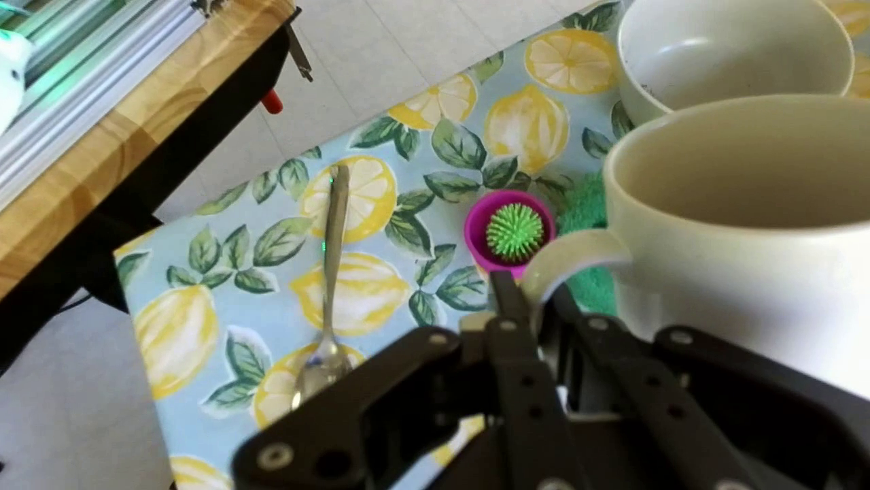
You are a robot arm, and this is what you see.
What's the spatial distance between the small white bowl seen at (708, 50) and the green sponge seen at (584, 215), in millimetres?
~194 mm

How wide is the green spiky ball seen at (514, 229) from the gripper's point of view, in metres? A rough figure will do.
~0.04 m

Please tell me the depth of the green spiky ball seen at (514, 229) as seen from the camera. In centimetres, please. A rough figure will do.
~33 cm

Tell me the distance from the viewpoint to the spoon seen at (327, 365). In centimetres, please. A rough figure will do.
~32 cm

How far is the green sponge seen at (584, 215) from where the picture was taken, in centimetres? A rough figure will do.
~32 cm

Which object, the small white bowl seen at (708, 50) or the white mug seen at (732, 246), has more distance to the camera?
the small white bowl

